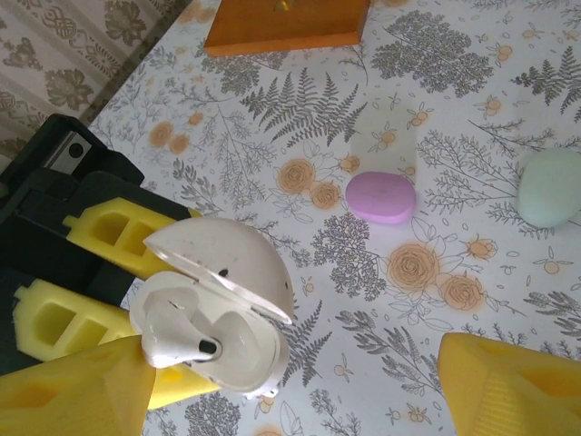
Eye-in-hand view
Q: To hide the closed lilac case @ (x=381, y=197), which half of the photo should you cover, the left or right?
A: right
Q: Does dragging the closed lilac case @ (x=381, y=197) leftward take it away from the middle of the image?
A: no
